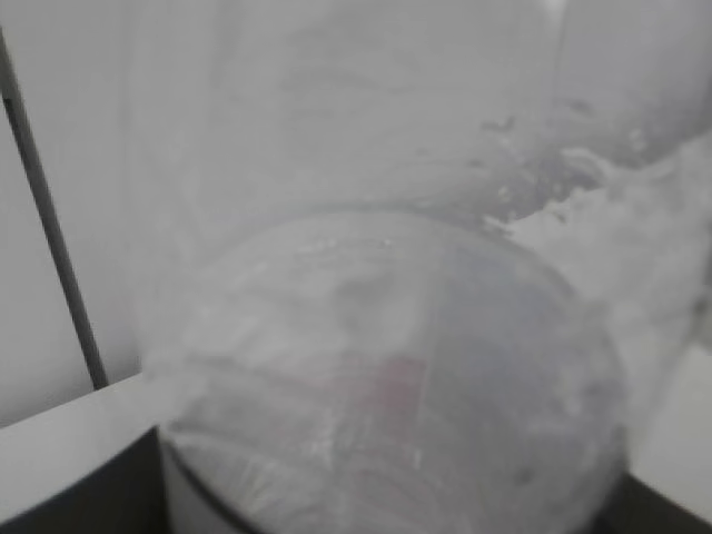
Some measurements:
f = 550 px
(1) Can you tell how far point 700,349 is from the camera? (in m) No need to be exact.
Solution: 0.29 m
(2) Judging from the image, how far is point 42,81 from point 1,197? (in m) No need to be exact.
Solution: 0.05 m
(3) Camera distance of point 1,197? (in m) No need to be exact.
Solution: 0.24 m
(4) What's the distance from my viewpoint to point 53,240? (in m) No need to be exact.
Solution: 0.26 m
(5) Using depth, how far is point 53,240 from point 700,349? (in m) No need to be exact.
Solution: 0.33 m
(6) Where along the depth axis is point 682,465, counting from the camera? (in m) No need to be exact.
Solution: 0.23 m
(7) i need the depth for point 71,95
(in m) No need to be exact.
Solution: 0.24 m
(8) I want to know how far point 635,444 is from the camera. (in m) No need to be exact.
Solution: 0.24 m
